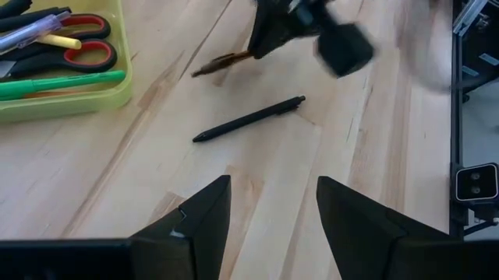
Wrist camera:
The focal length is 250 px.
Prompt: Relative to the TCP, is the brown pen at pixel (222, 64) off to the right?
Response: No

Prompt: Compared with the jaws, is the green pen at pixel (63, 81) on the left or the right? Reply in plain English.
Response: I'm going with left.

Prompt: How far in front of the tool tip does the brown pen at pixel (222, 64) sit along the gripper's axis, ignoring sideways offset? Reply in plain English.
Response: 22cm ahead.

Prompt: Would moving the gripper 8cm in its pointing direction leave it still before the black pen at pixel (249, 119)?
Response: Yes

